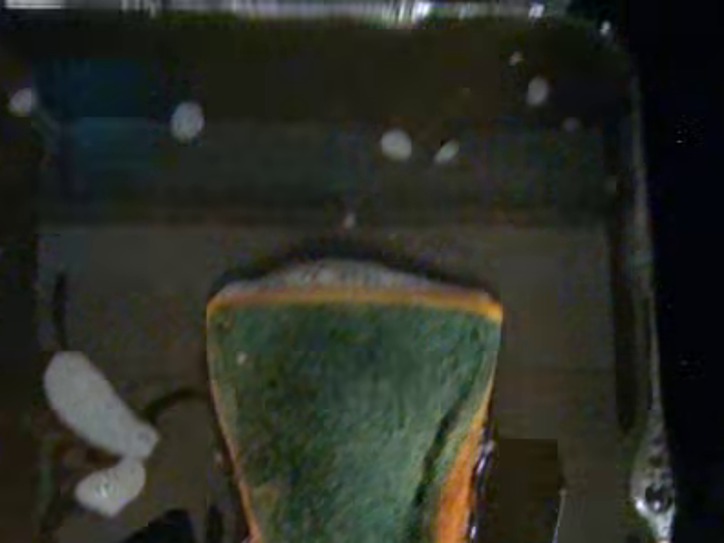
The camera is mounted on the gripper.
Query: State the distance between the gripper fingertips and the black tray at <587, 366>. Use cm. Round it.
Result: 6
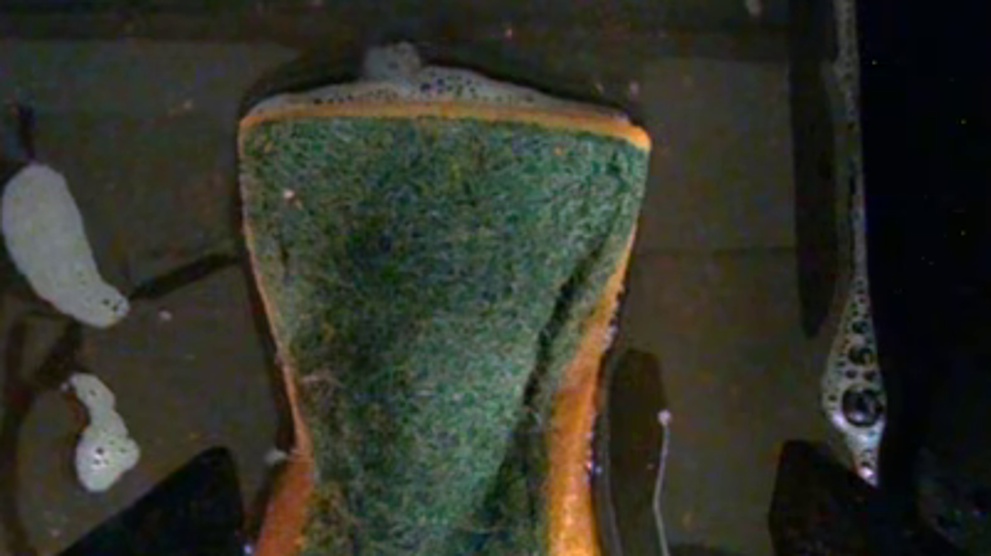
Query: State the distance between the gripper fingertips and the green-faced sponge at <438, 329>. Use cm. Round it.
Result: 2
